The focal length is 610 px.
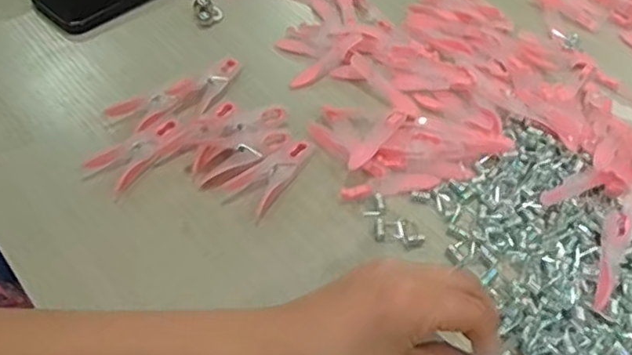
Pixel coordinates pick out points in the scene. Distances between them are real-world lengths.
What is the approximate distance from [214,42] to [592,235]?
1.150 feet

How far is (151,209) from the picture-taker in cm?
43.9

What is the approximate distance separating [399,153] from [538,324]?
0.155 meters

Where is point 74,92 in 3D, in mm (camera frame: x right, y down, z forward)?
(-192, -68, 494)

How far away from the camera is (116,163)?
448 millimetres

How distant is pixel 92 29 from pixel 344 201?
0.278 m

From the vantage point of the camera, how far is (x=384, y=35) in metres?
0.548

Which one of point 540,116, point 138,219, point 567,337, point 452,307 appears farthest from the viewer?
point 540,116

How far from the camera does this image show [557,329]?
1.232ft

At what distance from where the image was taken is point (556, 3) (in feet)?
1.986

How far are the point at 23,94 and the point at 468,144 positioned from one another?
0.360 metres

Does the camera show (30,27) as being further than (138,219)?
Yes

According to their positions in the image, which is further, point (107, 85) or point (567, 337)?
point (107, 85)

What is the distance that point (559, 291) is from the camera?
395 mm

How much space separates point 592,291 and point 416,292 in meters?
0.166

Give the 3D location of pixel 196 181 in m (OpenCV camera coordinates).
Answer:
(-0.085, 0.002, 0.446)

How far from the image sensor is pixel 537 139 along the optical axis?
0.472 m

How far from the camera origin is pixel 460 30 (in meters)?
0.559

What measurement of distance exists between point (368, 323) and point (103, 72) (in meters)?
0.342

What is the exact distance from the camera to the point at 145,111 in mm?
474

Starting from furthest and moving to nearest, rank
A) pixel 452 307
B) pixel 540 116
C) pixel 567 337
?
pixel 540 116
pixel 567 337
pixel 452 307

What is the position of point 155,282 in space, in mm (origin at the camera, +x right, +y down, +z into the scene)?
(-106, 69, 419)

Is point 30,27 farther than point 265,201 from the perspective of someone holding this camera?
Yes
